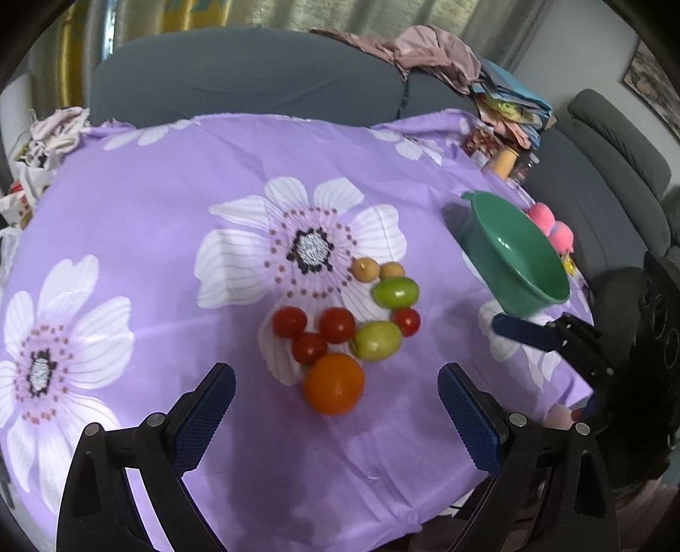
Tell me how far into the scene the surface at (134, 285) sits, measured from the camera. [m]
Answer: 0.187m.
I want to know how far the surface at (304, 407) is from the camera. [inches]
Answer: 7.1in.
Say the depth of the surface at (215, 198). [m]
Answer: 0.268m.
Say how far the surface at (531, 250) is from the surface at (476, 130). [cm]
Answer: 44.1cm.
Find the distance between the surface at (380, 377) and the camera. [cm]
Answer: 21.8cm.
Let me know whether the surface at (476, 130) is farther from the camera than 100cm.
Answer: No.
